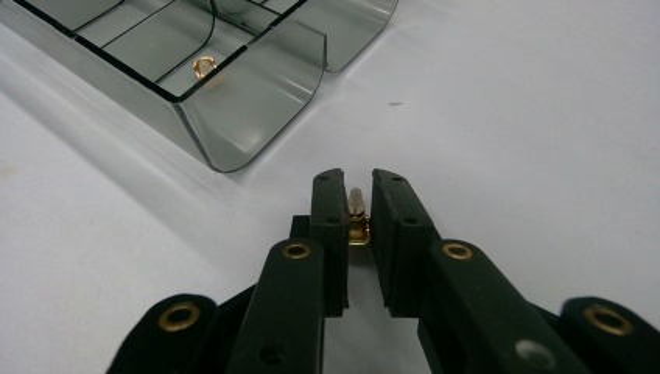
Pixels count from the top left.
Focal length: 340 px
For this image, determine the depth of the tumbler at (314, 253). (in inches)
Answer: not visible
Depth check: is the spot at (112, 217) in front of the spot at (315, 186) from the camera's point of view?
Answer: no
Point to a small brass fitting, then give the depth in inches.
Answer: (357, 214), 3.7 inches
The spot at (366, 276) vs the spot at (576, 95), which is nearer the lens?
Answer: spot at (366, 276)
